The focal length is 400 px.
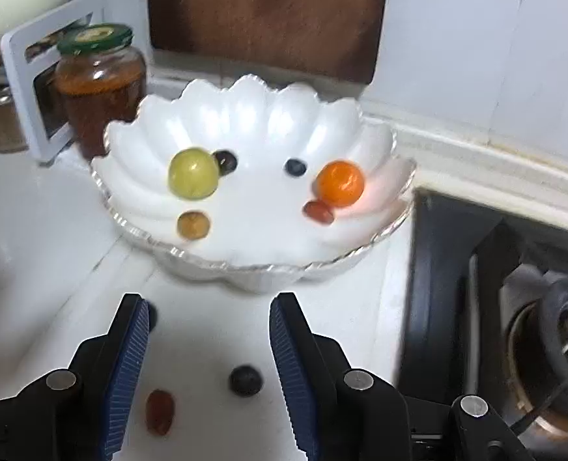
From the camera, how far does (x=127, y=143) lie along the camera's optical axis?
1.182ft

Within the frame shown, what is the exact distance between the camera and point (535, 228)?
1.279 feet

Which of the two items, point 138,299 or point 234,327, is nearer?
point 138,299

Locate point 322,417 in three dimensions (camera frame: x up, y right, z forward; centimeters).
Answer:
(-3.8, 0.9, 7.6)

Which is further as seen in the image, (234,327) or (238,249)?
(238,249)

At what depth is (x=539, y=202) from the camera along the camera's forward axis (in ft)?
1.42

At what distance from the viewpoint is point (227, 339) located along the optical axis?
11.08 inches

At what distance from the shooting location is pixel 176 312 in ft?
0.96

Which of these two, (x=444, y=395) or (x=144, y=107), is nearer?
(x=444, y=395)

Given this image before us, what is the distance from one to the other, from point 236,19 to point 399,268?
0.979 feet

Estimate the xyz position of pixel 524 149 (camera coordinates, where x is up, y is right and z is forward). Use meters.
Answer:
(0.088, 0.296, 0.417)

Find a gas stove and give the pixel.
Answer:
[560,335]

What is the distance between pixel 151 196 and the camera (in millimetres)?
358

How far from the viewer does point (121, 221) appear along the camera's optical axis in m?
0.26

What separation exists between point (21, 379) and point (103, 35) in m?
0.33

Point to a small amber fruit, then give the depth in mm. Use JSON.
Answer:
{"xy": [158, 411], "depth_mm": 223}

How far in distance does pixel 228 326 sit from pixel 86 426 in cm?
22.5

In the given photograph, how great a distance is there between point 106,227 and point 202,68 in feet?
0.80

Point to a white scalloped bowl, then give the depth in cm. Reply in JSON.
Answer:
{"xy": [267, 269], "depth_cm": 23.9}

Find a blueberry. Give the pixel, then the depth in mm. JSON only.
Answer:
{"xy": [244, 380], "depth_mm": 248}

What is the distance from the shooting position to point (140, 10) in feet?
1.40
